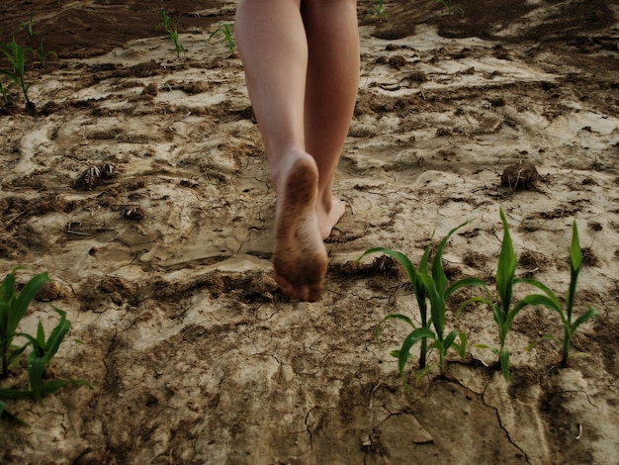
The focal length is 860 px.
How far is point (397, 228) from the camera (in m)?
1.422
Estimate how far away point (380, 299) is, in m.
1.254
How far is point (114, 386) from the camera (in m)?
1.108
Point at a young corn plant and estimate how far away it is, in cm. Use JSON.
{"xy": [505, 298], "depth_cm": 108.2}
